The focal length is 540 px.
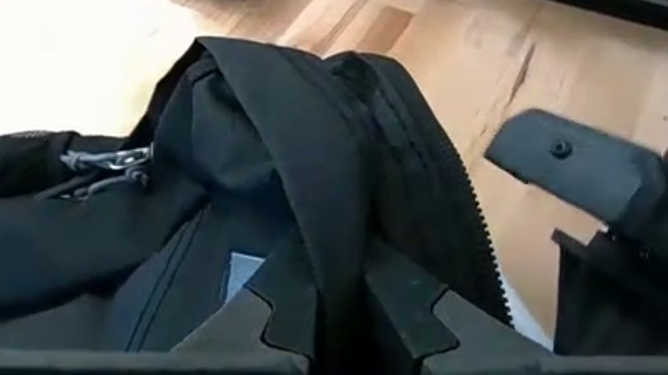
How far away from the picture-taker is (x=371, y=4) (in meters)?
0.46

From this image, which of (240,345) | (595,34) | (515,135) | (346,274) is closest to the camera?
(240,345)

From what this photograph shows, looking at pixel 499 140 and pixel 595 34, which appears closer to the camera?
pixel 499 140

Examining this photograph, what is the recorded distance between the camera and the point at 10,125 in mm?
399

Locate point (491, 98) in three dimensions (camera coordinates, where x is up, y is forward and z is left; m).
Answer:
(0.065, 0.398, -0.112)

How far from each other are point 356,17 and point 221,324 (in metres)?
0.42

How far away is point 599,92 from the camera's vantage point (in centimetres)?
39.9

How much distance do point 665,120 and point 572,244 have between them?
0.23m

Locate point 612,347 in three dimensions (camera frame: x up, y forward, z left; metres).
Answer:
(-0.053, 0.193, -0.092)

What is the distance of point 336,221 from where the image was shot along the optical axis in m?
0.09

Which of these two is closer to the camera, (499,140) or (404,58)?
(499,140)

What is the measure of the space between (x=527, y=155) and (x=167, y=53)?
35.4 centimetres

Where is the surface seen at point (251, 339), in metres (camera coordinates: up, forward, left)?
(-0.017, 0.061, 0.009)

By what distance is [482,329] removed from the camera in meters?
0.07

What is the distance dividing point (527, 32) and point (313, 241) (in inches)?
15.94

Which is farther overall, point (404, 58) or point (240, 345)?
point (404, 58)

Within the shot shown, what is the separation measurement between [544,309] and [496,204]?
0.07 meters

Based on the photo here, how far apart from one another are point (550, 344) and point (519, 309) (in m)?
0.02

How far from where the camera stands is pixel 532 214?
1.133 ft

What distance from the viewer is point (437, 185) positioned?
11.5 cm

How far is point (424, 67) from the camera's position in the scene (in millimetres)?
417

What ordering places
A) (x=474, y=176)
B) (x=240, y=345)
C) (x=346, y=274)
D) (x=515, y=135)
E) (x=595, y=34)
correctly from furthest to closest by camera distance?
(x=595, y=34) → (x=474, y=176) → (x=515, y=135) → (x=346, y=274) → (x=240, y=345)

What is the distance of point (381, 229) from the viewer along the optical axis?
0.11m
